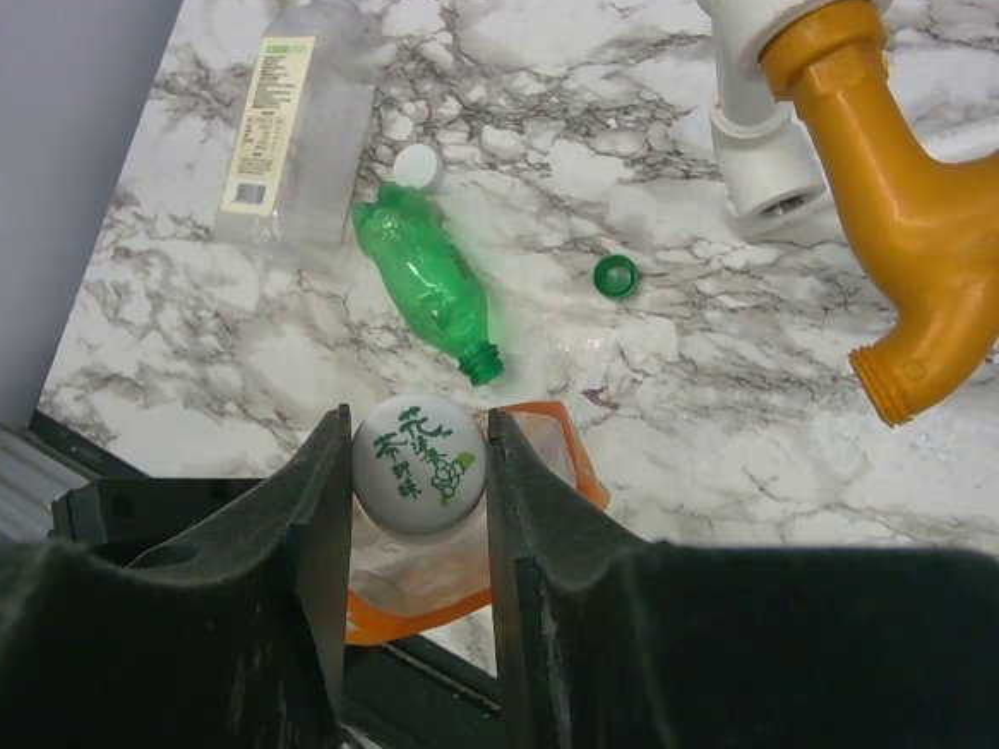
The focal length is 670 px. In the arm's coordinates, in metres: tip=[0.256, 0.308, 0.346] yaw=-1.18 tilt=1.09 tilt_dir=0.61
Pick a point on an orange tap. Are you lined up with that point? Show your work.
Orange tap: at (921, 216)
Going straight down, the gripper lands at: (429, 430)
Gap right in the image ≈ 0.105 m
Gap up in the image ≈ 0.045 m
Image right, in the arm's axes = (cos(yaw), sin(yaw)) = (cos(-1.18), sin(-1.18)) = (0.381, -0.925)
Image up, in the arm's axes = (-sin(yaw), cos(yaw)) = (0.925, 0.381)
Move = gap right × image right + gap up × image up = 0.105 × (0.381, -0.925) + 0.045 × (0.925, 0.381) = (0.082, -0.080) m
Target = tip + move = (0.256, 0.308) + (0.082, -0.080) = (0.338, 0.228) m
Length of the move = √(0.082² + (-0.080)²) = 0.115 m
Lined up (within 0.02 m)? 0.115 ≥ 0.02, so no
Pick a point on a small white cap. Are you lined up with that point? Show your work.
Small white cap: at (418, 165)
Going straight down, the gripper lands at: (429, 430)
Gap right in the image ≈ -0.154 m
Gap up in the image ≈ 0.225 m
Image right, in the arm's axes = (cos(yaw), sin(yaw)) = (cos(-1.18), sin(-1.18)) = (0.381, -0.925)
Image up, in the arm's axes = (-sin(yaw), cos(yaw)) = (0.925, 0.381)
Move = gap right × image right + gap up × image up = -0.154 × (0.381, -0.925) + 0.225 × (0.925, 0.381) = (0.149, 0.228) m
Target = tip + move = (0.256, 0.308) + (0.149, 0.228) = (0.405, 0.536) m
Length of the move = √(0.149² + 0.228²) = 0.272 m
Lined up (within 0.02 m)? 0.272 ≥ 0.02, so no
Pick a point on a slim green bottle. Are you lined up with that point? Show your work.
Slim green bottle: at (434, 287)
Going straight down, the gripper lands at: (429, 430)
Gap right in the image ≈ -0.123 m
Gap up in the image ≈ 0.112 m
Image right, in the arm's axes = (cos(yaw), sin(yaw)) = (cos(-1.18), sin(-1.18)) = (0.381, -0.925)
Image up, in the arm's axes = (-sin(yaw), cos(yaw)) = (0.925, 0.381)
Move = gap right × image right + gap up × image up = -0.123 × (0.381, -0.925) + 0.112 × (0.925, 0.381) = (0.057, 0.156) m
Target = tip + move = (0.256, 0.308) + (0.057, 0.156) = (0.313, 0.464) m
Length of the move = √(0.057² + 0.156²) = 0.166 m
Lined up (within 0.02 m)? 0.166 ≥ 0.02, so no
